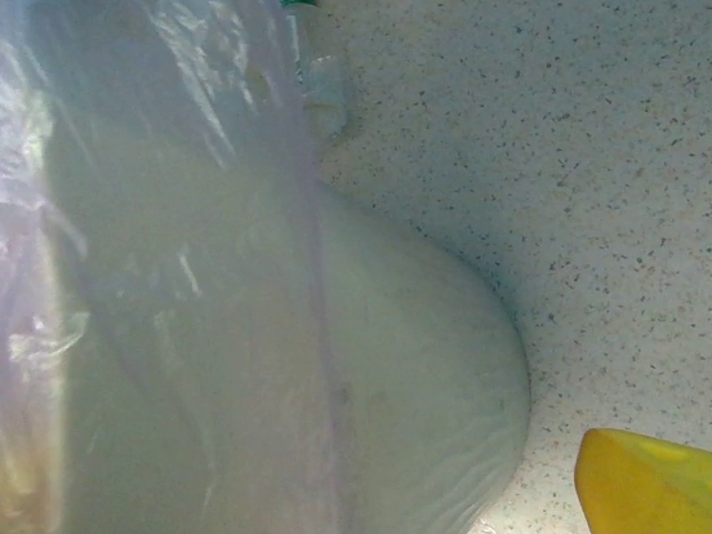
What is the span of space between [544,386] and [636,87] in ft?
0.619

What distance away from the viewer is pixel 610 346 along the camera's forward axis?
29.6 centimetres

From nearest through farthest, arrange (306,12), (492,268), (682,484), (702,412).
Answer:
(682,484) → (702,412) → (492,268) → (306,12)

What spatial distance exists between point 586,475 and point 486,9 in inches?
14.12

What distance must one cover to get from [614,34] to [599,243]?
13.2 centimetres

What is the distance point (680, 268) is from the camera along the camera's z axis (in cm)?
28.3

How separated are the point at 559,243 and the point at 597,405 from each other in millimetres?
99

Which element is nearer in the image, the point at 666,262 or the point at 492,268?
the point at 666,262

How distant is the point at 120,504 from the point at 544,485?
0.290 meters

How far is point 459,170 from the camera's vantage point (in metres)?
0.363

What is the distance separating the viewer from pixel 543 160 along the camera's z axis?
0.331m

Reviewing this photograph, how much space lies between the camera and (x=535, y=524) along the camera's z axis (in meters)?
0.305

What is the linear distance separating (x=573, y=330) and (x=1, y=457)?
0.301 m

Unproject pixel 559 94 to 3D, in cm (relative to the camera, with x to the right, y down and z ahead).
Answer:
(13.2, -11.2, 33.1)

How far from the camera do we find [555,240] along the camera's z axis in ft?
1.053

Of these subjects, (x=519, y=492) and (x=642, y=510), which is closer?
(x=642, y=510)

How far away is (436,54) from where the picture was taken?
38.5 centimetres

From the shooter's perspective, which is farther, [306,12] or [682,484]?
[306,12]

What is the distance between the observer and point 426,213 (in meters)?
0.373

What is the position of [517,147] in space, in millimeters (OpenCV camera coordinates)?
(108, -80, 342)

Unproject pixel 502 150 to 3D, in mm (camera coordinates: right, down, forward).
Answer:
(100, -80, 348)

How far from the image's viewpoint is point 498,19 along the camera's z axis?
0.361 meters

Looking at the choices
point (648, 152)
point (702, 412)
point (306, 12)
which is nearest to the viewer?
point (702, 412)
